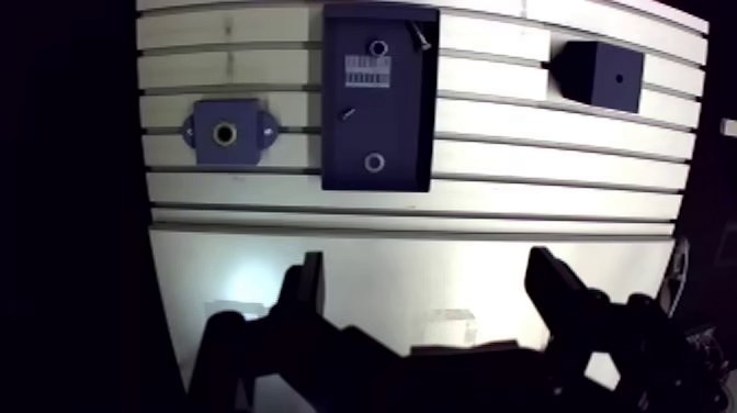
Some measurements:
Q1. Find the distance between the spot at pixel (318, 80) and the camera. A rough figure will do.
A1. The depth is 47cm.

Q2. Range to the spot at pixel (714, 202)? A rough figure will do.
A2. The camera is 63cm from the spot at pixel (714, 202).

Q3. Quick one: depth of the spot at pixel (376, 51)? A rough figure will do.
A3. 45cm or so.

